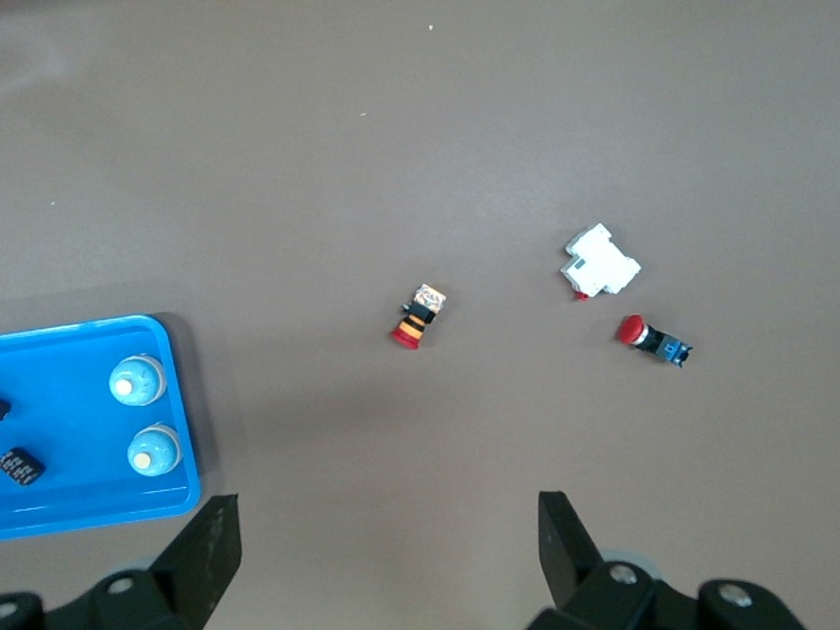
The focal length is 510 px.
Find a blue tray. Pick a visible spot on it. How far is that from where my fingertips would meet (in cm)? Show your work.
Where the fingertips would meet: at (389, 502), depth ≈ 16.4 cm
Blue tray: at (66, 419), depth ≈ 66.3 cm
Forward = object depth - fingertip depth = 66.3 - 16.4 = 49.9 cm
Right of the fingertips ≈ -46.0 cm
Down from the fingertips ≈ 7.5 cm
Total distance = sqrt(forward^2 + right^2 + down^2) = sqrt(49.9^2 + (-46.0)^2 + 7.5^2) = 68.3 cm
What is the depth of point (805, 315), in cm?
62.5
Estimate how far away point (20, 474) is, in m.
0.650
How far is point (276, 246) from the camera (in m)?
0.632
